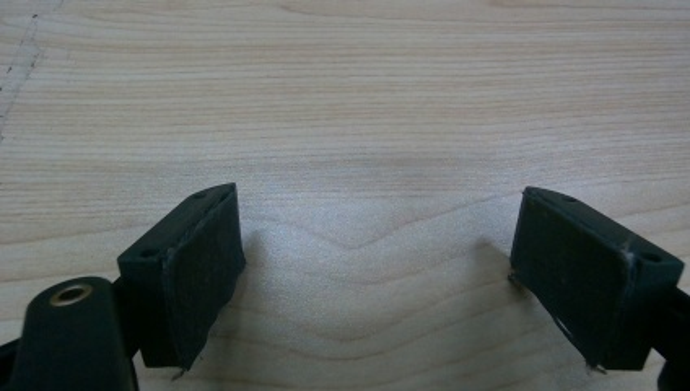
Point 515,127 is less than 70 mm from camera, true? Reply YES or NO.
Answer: NO
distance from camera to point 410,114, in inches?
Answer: 5.6 in
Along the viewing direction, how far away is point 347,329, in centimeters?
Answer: 11.1 cm
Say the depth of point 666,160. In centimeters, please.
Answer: 13.8 cm
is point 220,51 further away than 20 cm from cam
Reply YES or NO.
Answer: NO
